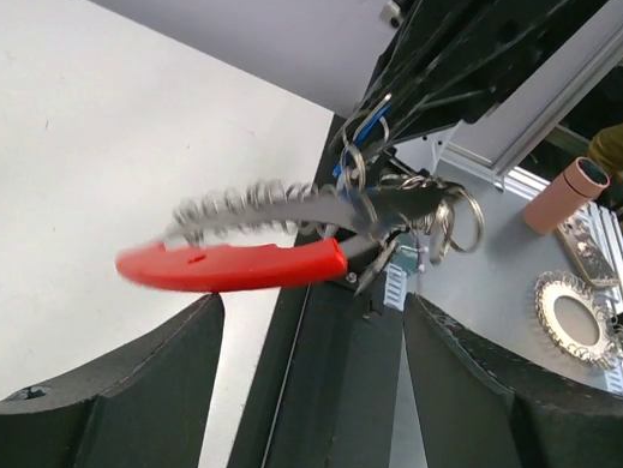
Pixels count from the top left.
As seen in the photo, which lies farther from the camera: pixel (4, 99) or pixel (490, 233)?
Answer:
Pixel (490, 233).
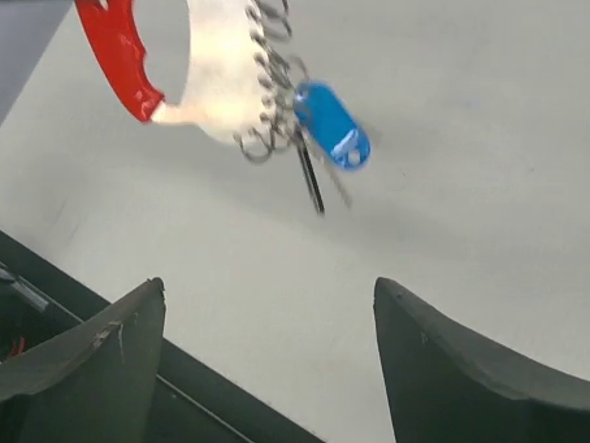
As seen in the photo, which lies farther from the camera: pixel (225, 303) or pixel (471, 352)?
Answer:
Pixel (225, 303).
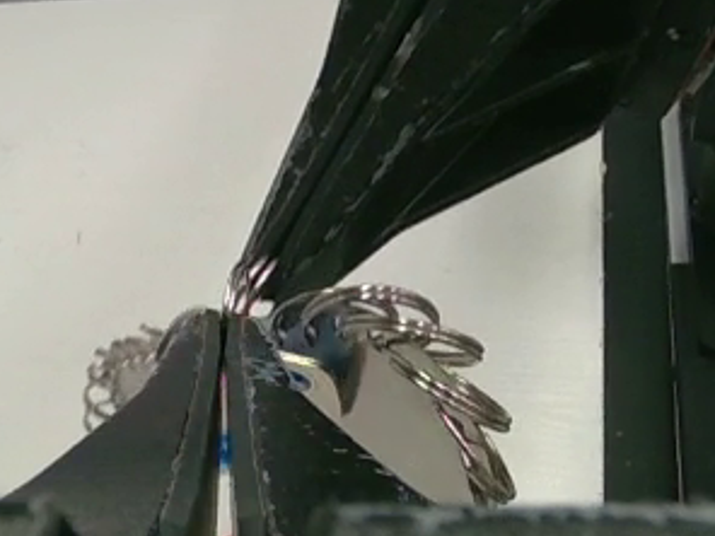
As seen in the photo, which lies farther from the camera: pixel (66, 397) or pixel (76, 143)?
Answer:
Pixel (76, 143).
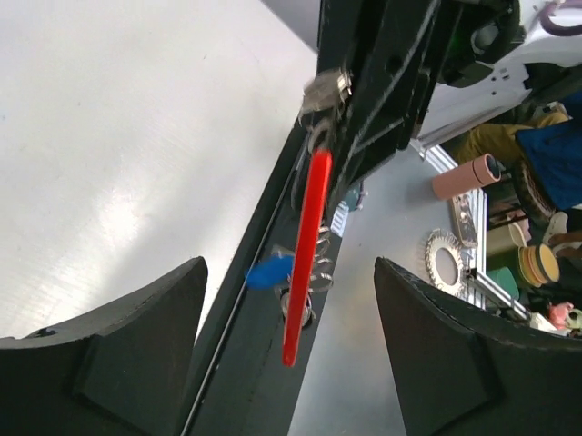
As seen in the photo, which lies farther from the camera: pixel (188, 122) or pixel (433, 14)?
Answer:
Pixel (188, 122).
